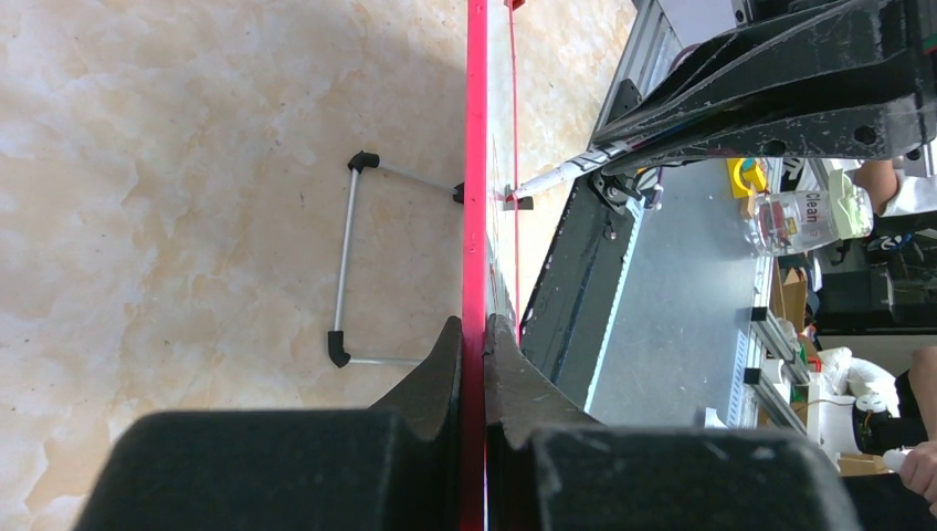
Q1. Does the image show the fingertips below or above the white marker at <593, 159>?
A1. below

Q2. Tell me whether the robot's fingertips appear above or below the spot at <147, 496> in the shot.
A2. above

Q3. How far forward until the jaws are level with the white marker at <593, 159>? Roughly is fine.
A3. approx. 12 centimeters

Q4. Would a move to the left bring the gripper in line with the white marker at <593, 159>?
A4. no

